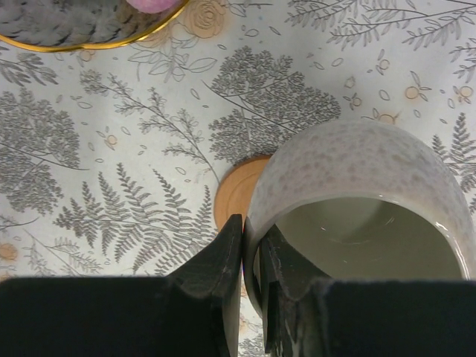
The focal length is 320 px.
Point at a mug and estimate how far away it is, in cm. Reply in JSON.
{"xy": [358, 193], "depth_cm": 10.0}
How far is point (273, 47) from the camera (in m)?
0.214
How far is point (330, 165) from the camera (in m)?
0.110
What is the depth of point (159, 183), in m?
0.255
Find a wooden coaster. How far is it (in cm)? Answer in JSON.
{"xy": [236, 187], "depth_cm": 24.2}
